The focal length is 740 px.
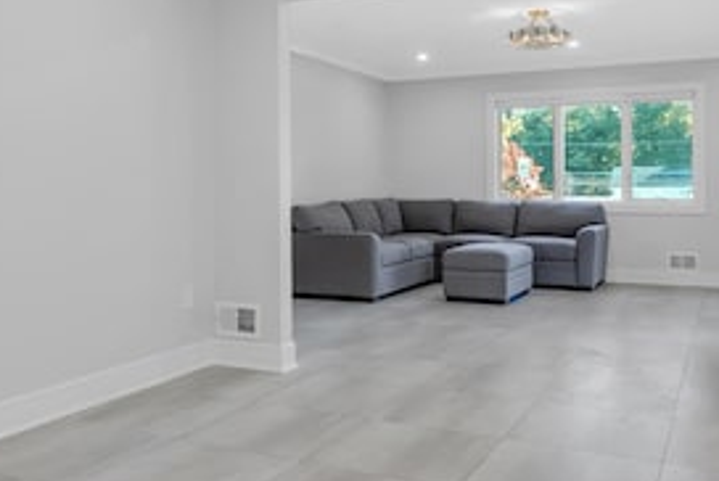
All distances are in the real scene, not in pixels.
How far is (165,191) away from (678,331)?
3.82m

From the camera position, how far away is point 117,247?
3828 millimetres

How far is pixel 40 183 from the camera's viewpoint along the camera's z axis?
11.0 ft

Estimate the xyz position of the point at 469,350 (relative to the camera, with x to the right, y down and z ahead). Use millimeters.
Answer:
(709, 698, 4915)

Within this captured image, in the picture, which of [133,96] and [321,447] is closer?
[321,447]

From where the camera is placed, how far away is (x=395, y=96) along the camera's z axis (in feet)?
31.7

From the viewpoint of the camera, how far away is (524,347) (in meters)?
4.99

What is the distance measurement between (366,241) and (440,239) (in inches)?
65.1

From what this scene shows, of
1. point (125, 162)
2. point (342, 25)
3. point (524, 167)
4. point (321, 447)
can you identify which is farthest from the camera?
point (524, 167)

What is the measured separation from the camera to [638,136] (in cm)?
841

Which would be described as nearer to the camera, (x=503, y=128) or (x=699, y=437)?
(x=699, y=437)

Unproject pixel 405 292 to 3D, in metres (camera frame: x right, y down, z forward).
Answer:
(0.46, 0.50, 7.68)

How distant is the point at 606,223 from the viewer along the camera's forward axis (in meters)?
8.34

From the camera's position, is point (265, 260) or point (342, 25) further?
point (342, 25)

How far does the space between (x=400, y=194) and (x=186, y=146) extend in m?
5.70

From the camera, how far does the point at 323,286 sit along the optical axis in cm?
720

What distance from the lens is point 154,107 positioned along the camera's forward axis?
4.02 metres

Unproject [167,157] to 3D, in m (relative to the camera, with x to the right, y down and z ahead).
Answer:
(-1.09, -0.48, 4.15)

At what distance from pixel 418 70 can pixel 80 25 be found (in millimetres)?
5863

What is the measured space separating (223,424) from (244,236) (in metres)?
1.28

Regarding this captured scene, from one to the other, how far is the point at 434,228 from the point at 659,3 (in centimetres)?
388

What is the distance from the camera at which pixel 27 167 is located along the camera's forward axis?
3.30 m

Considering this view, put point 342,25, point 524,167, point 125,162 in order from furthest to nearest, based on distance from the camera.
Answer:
point 524,167, point 342,25, point 125,162
